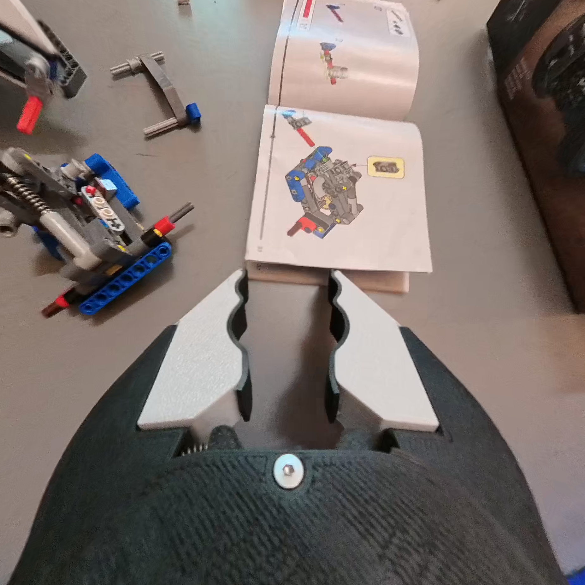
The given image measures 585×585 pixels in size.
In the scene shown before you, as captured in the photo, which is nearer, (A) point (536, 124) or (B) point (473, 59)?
(A) point (536, 124)

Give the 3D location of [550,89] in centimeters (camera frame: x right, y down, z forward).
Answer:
(17.0, -13.4, 17.3)

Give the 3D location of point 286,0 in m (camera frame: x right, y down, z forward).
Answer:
(-0.006, -0.242, 0.214)

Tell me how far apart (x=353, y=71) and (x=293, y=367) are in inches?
8.18

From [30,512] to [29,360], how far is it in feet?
0.239

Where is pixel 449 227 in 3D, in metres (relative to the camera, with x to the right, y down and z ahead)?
(0.108, -0.044, 0.177)

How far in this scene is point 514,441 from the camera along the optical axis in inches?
5.72

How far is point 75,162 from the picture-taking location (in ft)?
0.411

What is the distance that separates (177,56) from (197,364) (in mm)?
244

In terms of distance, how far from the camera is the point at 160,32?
0.659ft

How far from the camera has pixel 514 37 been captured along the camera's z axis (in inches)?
7.69

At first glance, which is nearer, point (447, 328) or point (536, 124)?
point (447, 328)

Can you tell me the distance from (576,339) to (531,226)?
79 mm

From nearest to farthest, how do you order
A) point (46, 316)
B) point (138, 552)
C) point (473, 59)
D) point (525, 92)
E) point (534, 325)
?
point (138, 552) < point (46, 316) < point (534, 325) < point (525, 92) < point (473, 59)

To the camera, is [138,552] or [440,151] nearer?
[138,552]

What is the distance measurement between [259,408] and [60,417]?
0.104 meters

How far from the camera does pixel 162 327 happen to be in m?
0.146

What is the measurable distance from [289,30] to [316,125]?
0.273ft

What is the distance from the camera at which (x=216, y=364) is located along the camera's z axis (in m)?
0.076

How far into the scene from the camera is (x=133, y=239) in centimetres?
14.2

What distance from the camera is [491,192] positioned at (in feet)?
0.615

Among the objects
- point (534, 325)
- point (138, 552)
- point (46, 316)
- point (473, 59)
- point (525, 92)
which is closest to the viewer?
point (138, 552)

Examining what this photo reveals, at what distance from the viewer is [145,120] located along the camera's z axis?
0.180 meters
